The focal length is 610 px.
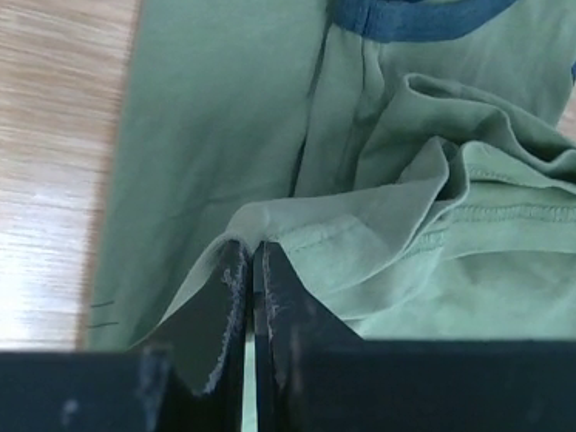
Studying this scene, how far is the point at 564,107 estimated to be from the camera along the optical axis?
12.23 inches

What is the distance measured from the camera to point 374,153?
256 millimetres

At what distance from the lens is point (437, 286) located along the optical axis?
0.850 ft

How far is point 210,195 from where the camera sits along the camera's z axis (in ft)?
0.83

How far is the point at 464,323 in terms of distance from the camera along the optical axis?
0.896 ft

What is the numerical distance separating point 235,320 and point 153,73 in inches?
6.21

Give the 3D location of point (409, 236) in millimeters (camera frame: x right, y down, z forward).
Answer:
(37, 6, 189)

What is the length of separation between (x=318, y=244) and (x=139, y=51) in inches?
4.31

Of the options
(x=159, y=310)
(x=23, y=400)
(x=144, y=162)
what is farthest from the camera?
(x=159, y=310)

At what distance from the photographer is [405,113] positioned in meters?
0.24

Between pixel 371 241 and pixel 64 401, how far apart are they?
6.06 inches

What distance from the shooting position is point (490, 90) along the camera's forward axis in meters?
0.29

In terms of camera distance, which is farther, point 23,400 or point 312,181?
point 312,181

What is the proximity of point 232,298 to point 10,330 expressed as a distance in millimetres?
175

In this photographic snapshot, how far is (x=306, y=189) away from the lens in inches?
10.27

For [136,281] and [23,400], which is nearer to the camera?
[23,400]

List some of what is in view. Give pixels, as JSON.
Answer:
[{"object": "pinched cloth", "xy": [283, 227]}]

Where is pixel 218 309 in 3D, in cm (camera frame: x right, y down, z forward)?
(-1.1, 1.5, 9.8)
